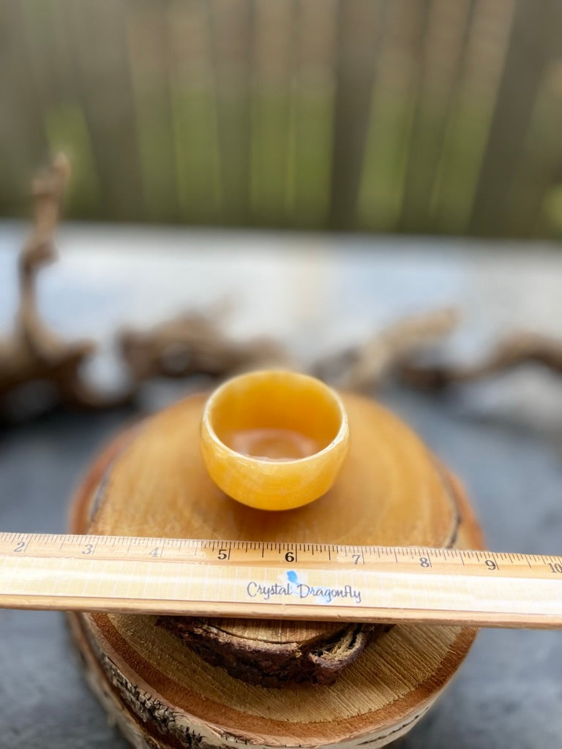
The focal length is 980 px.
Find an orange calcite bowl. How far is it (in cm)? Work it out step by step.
Location: (274, 439)
Endpoints: (200, 437), (347, 440)
Apparent size = sqrt((347 - 200)**2 + (440 - 437)**2) = 147 px
True size ~ 6.2 cm
Depth = focal length * true size / apparent size = 980 * 6.2 / 147 = 41.3 cm
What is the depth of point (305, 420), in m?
0.423
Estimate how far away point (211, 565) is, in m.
0.364
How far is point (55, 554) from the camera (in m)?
0.366
